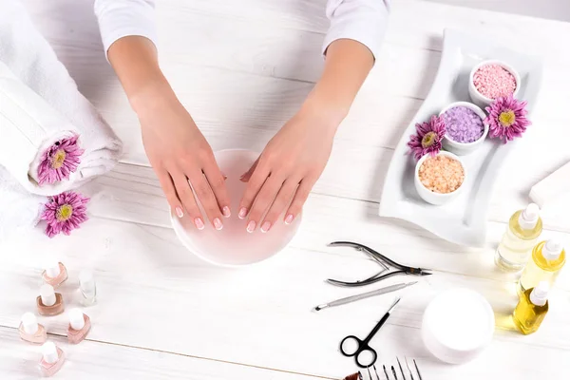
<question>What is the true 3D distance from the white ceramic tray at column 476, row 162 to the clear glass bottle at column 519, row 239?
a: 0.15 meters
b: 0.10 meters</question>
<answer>a</answer>
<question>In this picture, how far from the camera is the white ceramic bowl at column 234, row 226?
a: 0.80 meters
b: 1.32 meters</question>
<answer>b</answer>
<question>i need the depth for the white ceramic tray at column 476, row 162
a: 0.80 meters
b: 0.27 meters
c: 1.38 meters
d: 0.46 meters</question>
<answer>c</answer>
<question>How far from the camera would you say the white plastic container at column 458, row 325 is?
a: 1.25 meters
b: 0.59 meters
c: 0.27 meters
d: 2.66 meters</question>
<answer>a</answer>
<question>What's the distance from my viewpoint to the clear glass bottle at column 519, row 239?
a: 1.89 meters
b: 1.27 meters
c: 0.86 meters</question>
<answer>b</answer>
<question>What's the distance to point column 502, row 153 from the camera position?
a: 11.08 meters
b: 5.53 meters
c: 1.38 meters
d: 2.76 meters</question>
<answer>c</answer>
